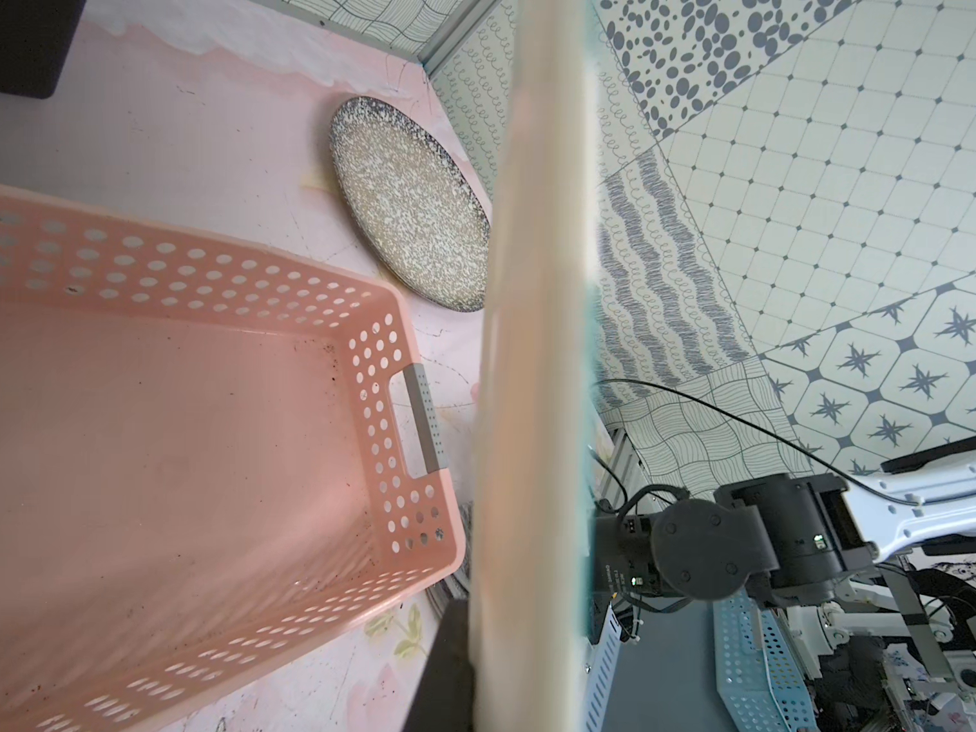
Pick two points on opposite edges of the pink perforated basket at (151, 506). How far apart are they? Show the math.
Real span ~ 21.5 cm
Edge pixels: (169, 227), (169, 721)
Span in pixels = 721 - 227 = 494 px
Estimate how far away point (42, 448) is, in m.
0.224
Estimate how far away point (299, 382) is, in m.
0.349
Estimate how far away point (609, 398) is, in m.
0.850
